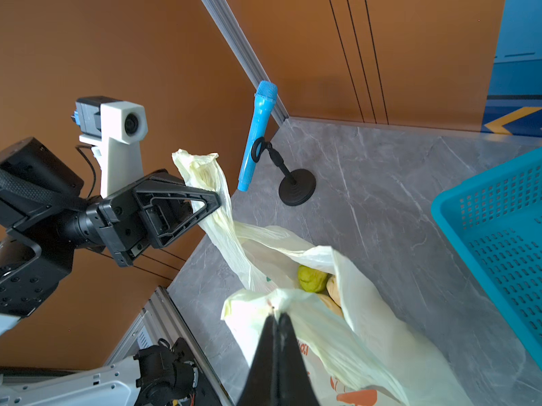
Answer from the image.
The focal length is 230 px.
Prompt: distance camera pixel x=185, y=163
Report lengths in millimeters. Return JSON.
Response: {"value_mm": 217}

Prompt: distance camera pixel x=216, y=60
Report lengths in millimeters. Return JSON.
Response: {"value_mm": 674}

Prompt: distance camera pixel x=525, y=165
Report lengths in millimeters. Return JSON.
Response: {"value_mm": 336}

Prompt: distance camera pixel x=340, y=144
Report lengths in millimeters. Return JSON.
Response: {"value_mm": 681}

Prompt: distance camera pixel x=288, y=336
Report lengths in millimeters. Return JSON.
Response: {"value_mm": 80}

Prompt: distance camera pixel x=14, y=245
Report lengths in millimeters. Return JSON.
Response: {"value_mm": 248}

